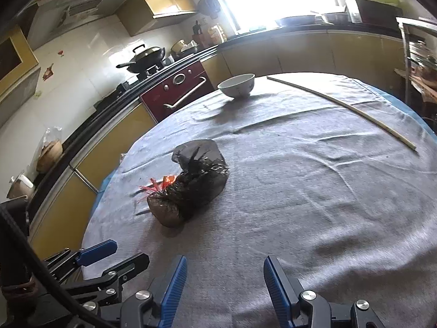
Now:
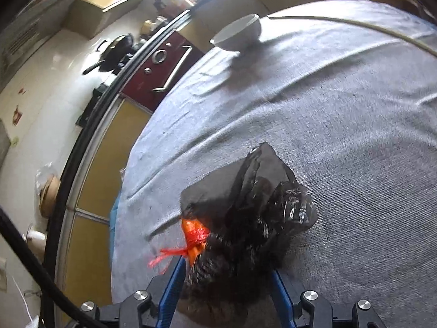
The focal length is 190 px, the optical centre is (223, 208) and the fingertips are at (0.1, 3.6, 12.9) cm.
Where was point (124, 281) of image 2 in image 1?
[101, 225]
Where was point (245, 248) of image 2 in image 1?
[192, 179]
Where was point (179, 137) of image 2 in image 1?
[174, 142]
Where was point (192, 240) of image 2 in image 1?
[166, 184]
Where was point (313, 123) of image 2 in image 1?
[249, 146]
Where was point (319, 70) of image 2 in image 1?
[268, 120]
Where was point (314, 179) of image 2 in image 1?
[237, 168]
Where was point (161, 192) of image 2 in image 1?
[151, 170]
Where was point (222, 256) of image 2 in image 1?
[182, 183]
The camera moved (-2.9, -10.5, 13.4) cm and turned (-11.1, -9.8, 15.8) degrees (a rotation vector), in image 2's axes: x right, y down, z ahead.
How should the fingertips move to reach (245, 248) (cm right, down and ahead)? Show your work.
In image 1: (192, 179)
Lens distortion: small
With the camera's turn undone = (192, 179) rotated by (11.1, 9.8, -15.8) degrees = (212, 146)
Disparity in y = 146 - 248 = -102 px
Pixels from centre = 146 - 208 = -62 px
Depth = (focal length * move down - pixels from centre * move ahead) / disparity = (190 * (-10.5) - (-62) * 13.4) / (-102) = (-1995 - (-830.8)) / (-102) = -1164.2 / (-102) = 11.4 cm
Right of the camera = (x - centre x) * depth / focal length = (245 - 223) * 11.4 / 190 = 1.3 cm
Down from the camera = (y - centre y) * depth / focal length = (248 - 208) * 11.4 / 190 = 2.4 cm
From the fingertips = (right, down, depth) - fingertips = (1.3, 2.4, 11.4) - (0.1, 3.6, 12.9) = (1.2, -1.2, -1.5) cm
If I closed now, would that point be between the fingertips? maybe
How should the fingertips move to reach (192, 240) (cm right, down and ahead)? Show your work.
In image 1: (166, 184)
Lens distortion: small
With the camera's turn undone = (166, 184) rotated by (11.1, 9.8, -15.8) degrees = (189, 160)
Disparity in y = 160 - 240 = -80 px
Pixels from centre = 160 - 208 = -48 px
Depth = (focal length * move down - pixels from centre * move ahead) / disparity = (190 * (-10.5) - (-48) * 13.4) / (-80) = (-1995 - (-643.2)) / (-80) = -1351.8 / (-80) = 16.9 cm
Right of the camera = (x - centre x) * depth / focal length = (192 - 223) * 16.9 / 190 = -2.8 cm
Down from the camera = (y - centre y) * depth / focal length = (240 - 208) * 16.9 / 190 = 2.8 cm
From the fingertips = (right, down, depth) - fingertips = (-2.8, 2.8, 16.9) - (0.1, 3.6, 12.9) = (-2.9, -0.8, 4.0) cm
If I closed now, would that point be between the fingertips? no
